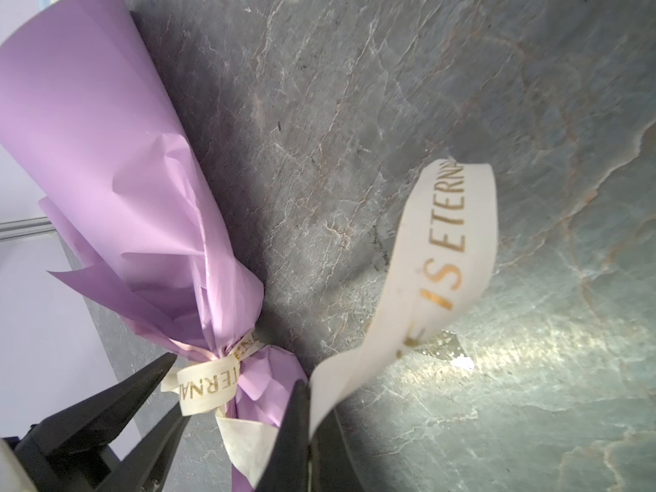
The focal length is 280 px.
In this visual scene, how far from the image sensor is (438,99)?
0.440 ft

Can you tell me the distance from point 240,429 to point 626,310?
20.3cm

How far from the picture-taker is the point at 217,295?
0.173 meters

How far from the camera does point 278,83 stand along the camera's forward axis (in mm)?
180

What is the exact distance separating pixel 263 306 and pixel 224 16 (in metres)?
0.215

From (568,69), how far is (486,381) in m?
0.138

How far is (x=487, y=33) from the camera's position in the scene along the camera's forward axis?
4.67 inches

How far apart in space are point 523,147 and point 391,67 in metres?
0.071

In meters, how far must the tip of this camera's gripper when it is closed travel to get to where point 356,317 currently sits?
0.100

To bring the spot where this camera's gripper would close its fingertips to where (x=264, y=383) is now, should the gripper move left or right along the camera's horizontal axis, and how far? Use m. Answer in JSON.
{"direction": "left", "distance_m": 0.037}

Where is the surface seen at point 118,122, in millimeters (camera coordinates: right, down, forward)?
(-113, -62, 138)

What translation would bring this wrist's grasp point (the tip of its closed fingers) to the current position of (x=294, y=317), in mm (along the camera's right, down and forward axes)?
(-20, 6, 130)

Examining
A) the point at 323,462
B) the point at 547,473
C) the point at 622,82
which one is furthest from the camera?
the point at 547,473

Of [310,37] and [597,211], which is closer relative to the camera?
[597,211]

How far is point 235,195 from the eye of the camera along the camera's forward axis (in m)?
0.230

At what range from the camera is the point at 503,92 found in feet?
0.397

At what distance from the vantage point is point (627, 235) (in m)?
0.113

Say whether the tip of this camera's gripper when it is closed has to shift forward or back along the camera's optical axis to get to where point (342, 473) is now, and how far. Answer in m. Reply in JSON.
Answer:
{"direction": "back", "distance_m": 0.036}

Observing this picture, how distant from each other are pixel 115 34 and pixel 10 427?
76.5 centimetres

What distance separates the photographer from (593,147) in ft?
0.365

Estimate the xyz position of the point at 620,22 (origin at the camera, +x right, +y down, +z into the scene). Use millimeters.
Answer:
(100, -72, 100)

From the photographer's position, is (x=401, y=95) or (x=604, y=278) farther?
(x=401, y=95)

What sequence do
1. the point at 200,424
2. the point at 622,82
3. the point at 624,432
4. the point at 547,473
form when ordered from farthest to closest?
the point at 200,424, the point at 547,473, the point at 624,432, the point at 622,82

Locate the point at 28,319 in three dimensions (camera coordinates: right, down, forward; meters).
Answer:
(-0.680, 0.155, 0.580)

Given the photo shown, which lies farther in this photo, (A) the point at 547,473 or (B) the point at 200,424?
(B) the point at 200,424

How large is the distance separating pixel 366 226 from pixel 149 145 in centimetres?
13.2

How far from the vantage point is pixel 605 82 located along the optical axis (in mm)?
105
